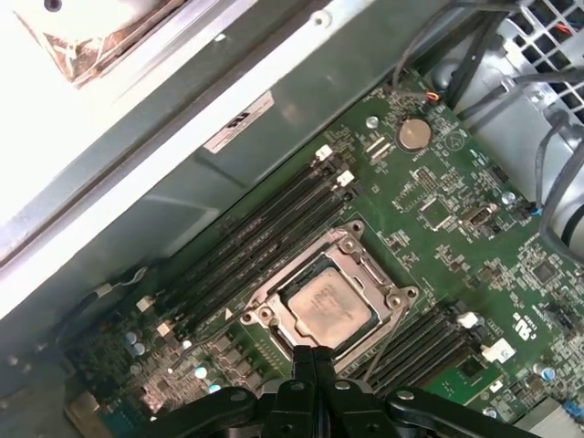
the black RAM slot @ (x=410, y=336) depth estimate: 9.2 inches
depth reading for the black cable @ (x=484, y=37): 9.4 inches
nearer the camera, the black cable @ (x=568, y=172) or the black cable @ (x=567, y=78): The black cable @ (x=568, y=172)
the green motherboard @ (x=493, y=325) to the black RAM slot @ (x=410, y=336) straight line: 2.2 inches
